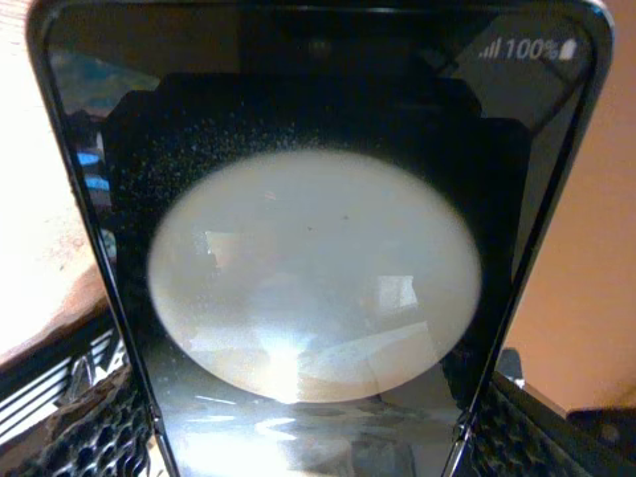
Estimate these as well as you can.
Depth-wise, of point (557, 418) and point (559, 354), the nearer is point (557, 418).
Point (618, 305) has a depth from the camera of 79.1 centimetres.
With point (296, 40) set to zero depth, point (378, 406) sits at 3.7 centimetres.
Between point (592, 296) and point (70, 259), the one closer to the camera is point (70, 259).
Going straight from point (70, 259) to point (296, 40) covers 30.1 centimetres.
The Euclidean distance from point (557, 418) to point (618, 305) measures 89.2 centimetres.
